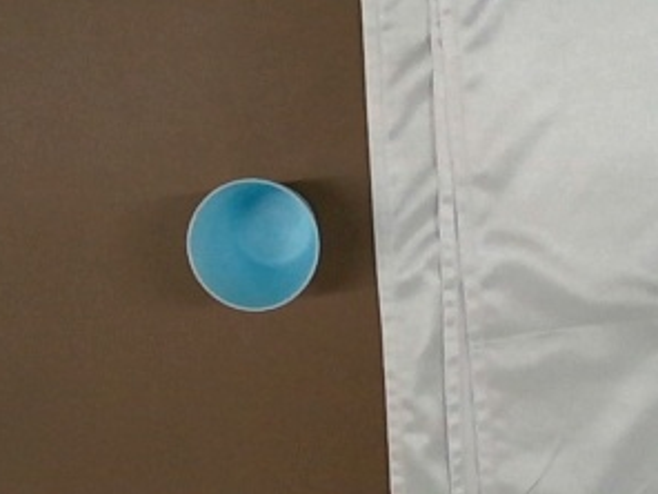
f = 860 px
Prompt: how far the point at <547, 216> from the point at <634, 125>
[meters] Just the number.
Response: 0.081

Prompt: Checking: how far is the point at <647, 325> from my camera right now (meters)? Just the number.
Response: 0.568

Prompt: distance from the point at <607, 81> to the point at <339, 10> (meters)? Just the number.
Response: 0.180

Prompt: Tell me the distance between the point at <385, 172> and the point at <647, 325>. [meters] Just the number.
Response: 0.205

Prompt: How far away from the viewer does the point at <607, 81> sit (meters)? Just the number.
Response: 0.548

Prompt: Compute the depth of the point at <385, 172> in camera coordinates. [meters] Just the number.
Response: 0.569

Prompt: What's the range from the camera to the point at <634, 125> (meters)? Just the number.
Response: 0.550

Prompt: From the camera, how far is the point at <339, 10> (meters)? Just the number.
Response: 0.557

